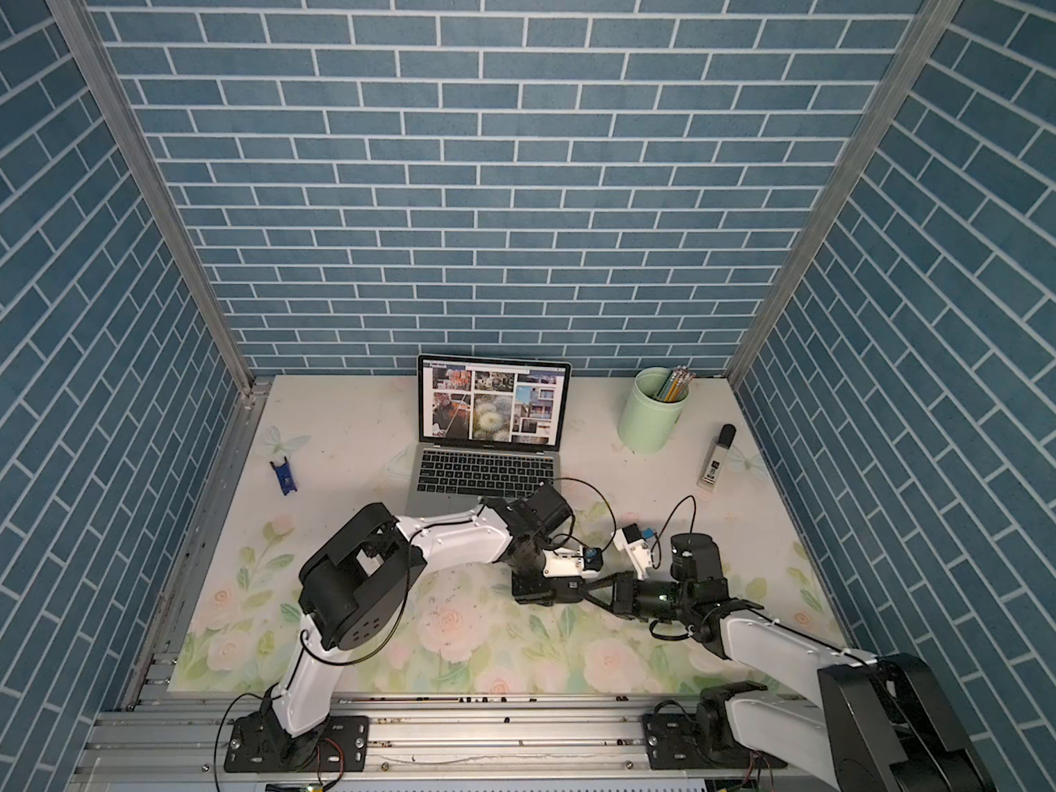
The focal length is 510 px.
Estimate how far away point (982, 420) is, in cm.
66.2
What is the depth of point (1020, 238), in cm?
61.4
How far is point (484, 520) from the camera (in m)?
0.657
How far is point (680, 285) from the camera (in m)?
1.070
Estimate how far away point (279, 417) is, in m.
1.169
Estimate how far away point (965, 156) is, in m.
0.684
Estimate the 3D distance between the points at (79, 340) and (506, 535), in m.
0.668
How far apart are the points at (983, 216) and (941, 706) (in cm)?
62.2
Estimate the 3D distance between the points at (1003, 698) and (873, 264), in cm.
64.2
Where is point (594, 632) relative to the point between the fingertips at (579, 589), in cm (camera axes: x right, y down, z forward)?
2.8, 7.6, 1.0
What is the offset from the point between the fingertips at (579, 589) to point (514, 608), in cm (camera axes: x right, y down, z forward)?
-10.5, 4.4, 3.3
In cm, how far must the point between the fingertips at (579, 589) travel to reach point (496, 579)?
15.2
